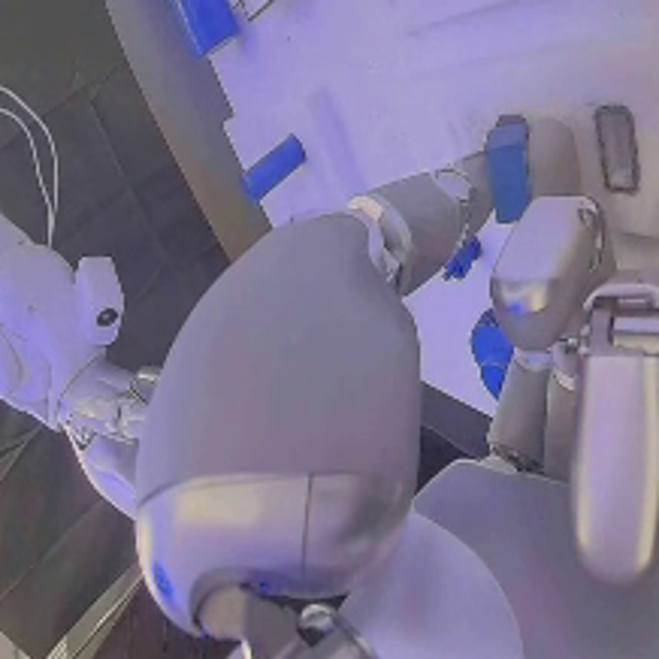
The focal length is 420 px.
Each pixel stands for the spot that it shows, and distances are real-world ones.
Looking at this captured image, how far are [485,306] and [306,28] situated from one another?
0.492ft

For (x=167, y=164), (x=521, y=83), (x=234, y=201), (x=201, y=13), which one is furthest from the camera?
(x=167, y=164)

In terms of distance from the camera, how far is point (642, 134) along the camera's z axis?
0.081 meters

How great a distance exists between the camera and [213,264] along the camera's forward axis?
4.191 ft

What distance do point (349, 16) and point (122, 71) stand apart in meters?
1.054

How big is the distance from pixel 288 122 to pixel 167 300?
106.7cm

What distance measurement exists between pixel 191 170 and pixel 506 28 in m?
0.581

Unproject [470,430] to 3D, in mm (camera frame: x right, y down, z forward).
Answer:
(123, 77, 356)

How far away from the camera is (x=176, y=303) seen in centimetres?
122.0

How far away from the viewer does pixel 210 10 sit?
222 mm

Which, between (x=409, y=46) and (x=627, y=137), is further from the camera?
(x=409, y=46)

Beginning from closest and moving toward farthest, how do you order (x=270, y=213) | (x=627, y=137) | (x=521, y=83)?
(x=627, y=137), (x=521, y=83), (x=270, y=213)

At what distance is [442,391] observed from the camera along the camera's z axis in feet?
1.146

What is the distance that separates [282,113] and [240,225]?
32.5 cm

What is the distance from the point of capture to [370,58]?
0.161 meters

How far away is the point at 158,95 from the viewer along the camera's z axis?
1.767ft

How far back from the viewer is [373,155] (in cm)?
20.0

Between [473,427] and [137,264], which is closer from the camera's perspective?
[473,427]

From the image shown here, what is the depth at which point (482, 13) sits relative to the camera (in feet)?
0.348

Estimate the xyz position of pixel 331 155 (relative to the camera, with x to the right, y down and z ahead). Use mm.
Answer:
(-1, -75, 219)

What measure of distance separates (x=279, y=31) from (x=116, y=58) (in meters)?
0.986

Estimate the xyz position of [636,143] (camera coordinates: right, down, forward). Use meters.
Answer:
(0.082, -0.039, 0.083)

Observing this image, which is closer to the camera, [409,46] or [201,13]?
[409,46]
